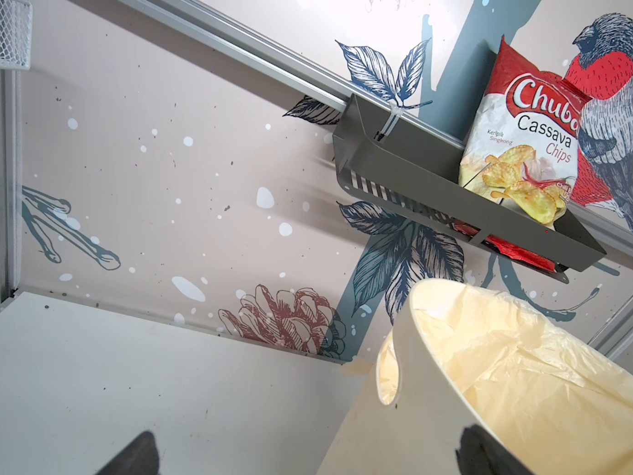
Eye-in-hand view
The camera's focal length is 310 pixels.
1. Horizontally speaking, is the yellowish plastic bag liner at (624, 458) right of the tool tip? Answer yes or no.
yes
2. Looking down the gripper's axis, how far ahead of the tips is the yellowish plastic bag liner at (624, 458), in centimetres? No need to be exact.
9
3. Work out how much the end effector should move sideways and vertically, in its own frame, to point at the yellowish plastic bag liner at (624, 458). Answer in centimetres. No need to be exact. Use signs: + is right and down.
26, 15
